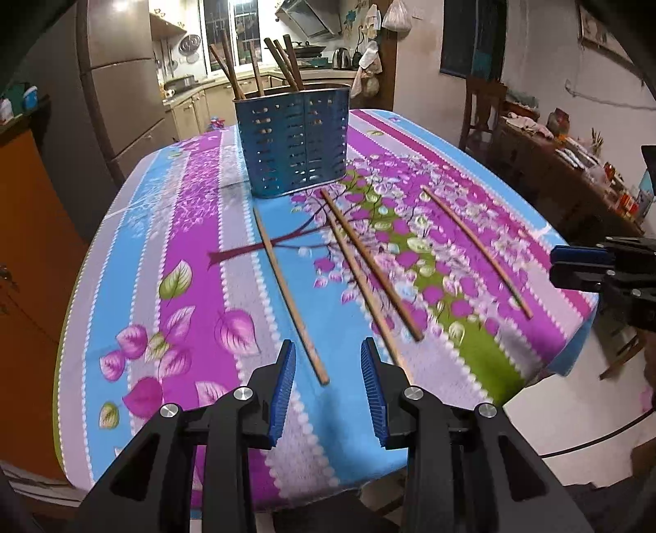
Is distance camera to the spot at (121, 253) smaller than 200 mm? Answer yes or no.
No
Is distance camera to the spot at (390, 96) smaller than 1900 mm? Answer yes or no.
Yes
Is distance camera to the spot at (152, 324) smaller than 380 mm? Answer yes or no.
Yes
